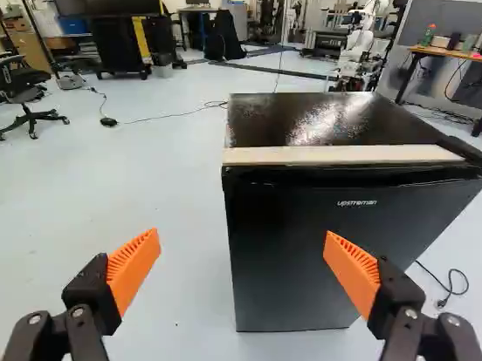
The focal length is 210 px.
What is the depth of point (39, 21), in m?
3.541
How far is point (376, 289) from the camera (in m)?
0.114
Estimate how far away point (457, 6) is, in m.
2.085
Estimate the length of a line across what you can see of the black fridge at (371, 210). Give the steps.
Actual size: about 47.3 cm
Edge pixels: (226, 212), (462, 210)
Size in pixels = sqrt((462 - 226)^2 + (212 - 210)^2) = 236 px
